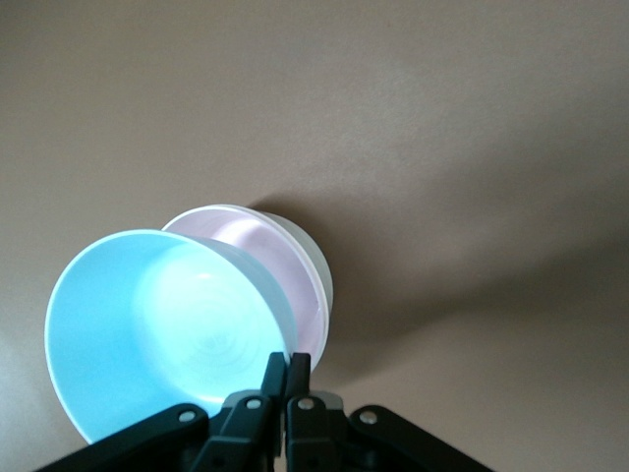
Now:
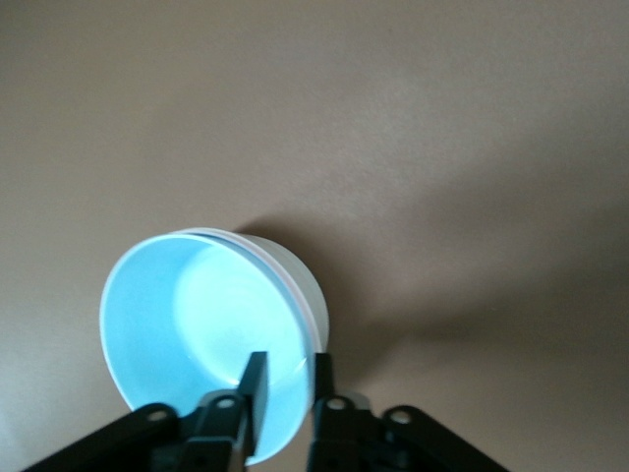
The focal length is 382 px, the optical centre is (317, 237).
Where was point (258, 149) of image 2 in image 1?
[268, 134]
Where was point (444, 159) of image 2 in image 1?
[437, 143]
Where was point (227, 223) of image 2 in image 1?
[240, 201]
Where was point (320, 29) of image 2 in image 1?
[325, 23]
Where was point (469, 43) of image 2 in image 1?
[460, 37]
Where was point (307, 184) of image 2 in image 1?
[313, 165]
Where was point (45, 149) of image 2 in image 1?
[64, 134]
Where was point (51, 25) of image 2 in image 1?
[68, 14]
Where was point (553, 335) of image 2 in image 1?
[530, 297]
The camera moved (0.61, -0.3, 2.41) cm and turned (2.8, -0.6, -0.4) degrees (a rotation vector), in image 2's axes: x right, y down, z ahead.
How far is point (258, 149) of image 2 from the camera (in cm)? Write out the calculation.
Same point in image 1: (268, 134)
Lens distortion: small
Corrected for the turn = (268, 134) rotated by (-2.8, 0.6, 0.4) degrees = (273, 154)
Parallax in x = 273 − 258 = 15 px
Pixels from centre = 273 − 317 = -44 px
Depth = (focal length × move right − pixels from centre × move ahead) / parallax = (382 × 0.61 − (-44) × 2.41) / 15 = (233.02 − (-106.04)) / 15 = 339.06 / 15 = 22.6 cm
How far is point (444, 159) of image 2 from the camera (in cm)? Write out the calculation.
Same point in image 1: (437, 143)
Lens distortion: small
Corrected for the turn = (437, 143) rotated by (-2.8, 0.6, 0.4) degrees = (441, 163)
Parallax in y = 163 − 159 = 4 px, too small to triangulate
Depth ≈ 18.9 cm
